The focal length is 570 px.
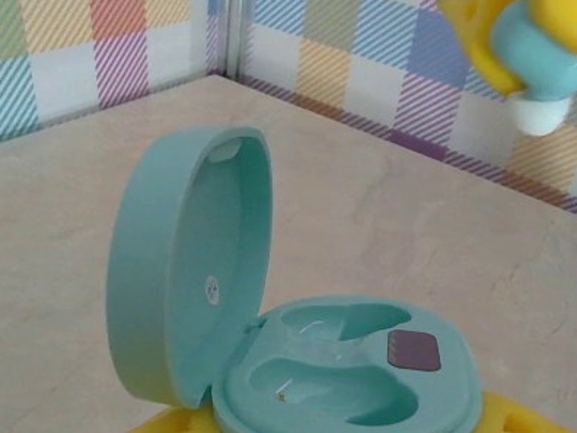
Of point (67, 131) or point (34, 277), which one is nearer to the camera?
point (34, 277)

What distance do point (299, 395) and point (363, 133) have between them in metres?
0.717

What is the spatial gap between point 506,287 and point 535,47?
461mm

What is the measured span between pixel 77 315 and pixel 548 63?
0.410 meters

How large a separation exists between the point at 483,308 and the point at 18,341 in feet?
1.208

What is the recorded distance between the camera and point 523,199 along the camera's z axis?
67.5cm

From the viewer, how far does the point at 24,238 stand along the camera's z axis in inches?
20.18

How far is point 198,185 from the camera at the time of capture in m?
0.090

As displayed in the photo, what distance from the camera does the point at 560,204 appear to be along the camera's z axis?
744mm

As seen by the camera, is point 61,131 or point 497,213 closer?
point 497,213

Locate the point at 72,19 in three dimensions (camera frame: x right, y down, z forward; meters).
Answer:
(-0.250, -0.229, 0.690)

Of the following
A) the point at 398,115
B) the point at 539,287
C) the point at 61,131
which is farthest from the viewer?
the point at 398,115

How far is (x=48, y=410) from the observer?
37.1 cm

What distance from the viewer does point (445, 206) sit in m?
0.639

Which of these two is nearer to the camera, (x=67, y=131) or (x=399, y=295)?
(x=399, y=295)

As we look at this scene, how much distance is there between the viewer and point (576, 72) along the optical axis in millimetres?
101

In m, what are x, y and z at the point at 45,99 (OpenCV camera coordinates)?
(-0.283, -0.137, 0.701)

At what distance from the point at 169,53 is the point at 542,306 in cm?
61.5

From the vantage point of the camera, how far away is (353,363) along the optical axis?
0.285 feet

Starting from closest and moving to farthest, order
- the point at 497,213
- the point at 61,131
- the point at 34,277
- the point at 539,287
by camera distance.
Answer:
the point at 34,277
the point at 539,287
the point at 497,213
the point at 61,131

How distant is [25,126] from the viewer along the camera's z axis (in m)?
0.691

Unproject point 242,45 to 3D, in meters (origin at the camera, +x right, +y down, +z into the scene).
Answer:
(-0.072, -0.273, 0.928)

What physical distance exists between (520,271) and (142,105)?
0.517m
